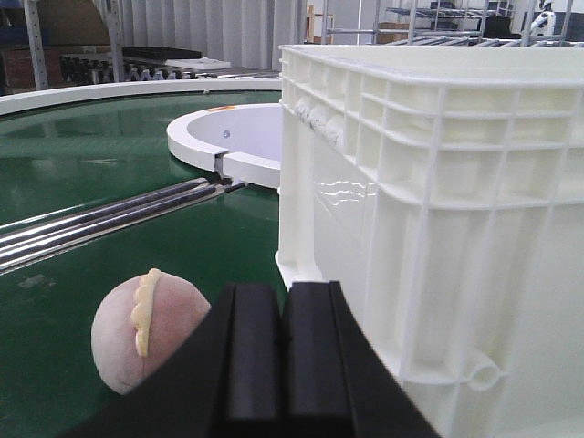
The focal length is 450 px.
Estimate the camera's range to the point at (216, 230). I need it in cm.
About 55.8 centimeters from the camera.
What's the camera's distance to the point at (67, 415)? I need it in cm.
29.5 centimeters or so.
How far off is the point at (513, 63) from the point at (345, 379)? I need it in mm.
Approximately 473 millimeters.
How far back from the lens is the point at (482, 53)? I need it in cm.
Estimated at 45.0 centimeters.
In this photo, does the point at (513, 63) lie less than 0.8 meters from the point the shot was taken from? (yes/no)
Yes.
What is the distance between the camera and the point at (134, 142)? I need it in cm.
Looks like 93.6 centimeters.
